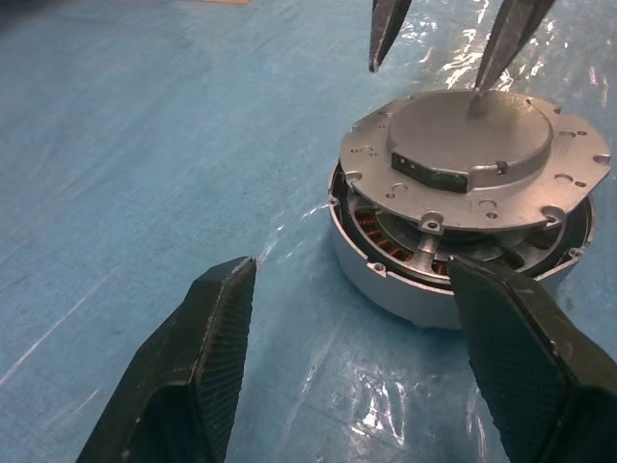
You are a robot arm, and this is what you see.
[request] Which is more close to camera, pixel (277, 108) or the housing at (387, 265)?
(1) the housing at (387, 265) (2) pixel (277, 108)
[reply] 1
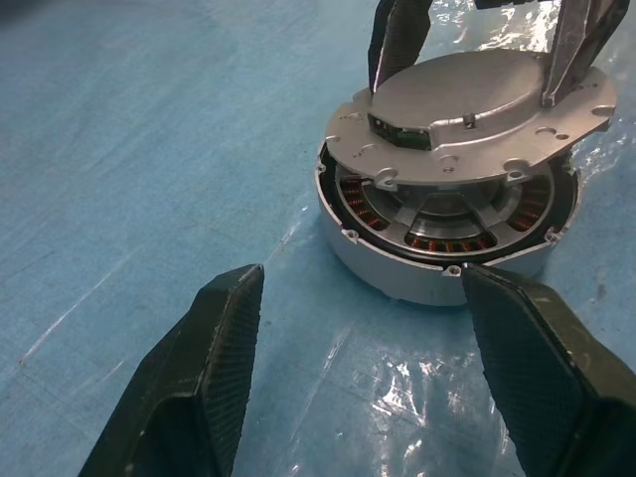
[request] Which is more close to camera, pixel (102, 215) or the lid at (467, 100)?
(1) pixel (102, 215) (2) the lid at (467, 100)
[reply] 2
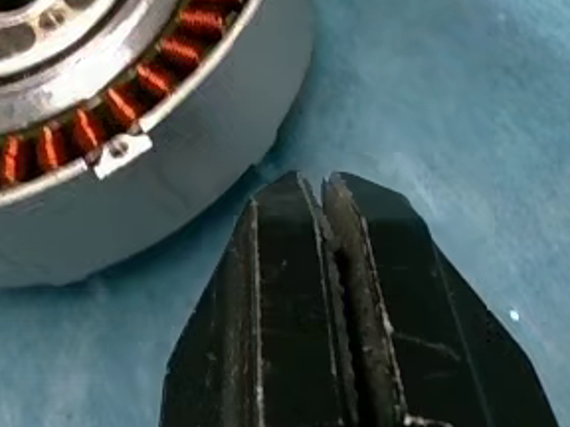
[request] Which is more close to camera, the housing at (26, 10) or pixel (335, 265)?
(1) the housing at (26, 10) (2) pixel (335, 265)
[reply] 2
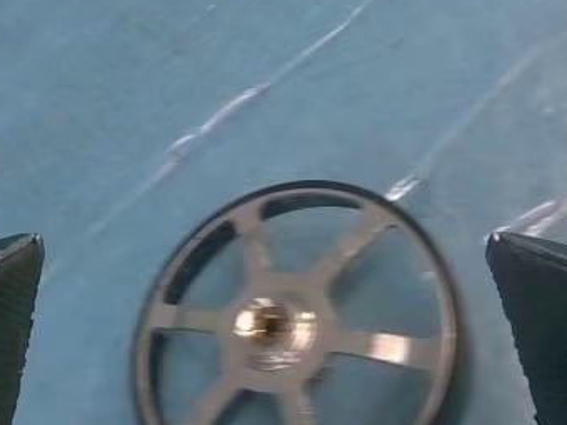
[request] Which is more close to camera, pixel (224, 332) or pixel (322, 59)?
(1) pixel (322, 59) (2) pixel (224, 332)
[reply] 2
